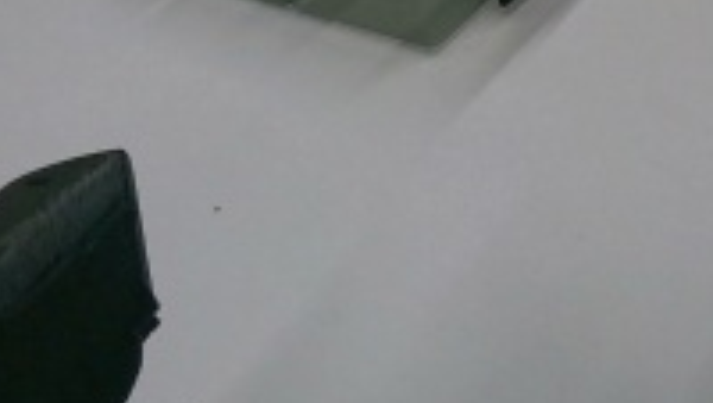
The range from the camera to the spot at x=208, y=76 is 253 mm.
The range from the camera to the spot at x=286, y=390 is 161 mm.
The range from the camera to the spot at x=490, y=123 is 200 mm.
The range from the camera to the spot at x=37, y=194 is 82 mm.
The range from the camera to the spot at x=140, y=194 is 219 mm.
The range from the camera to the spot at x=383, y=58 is 234 mm.
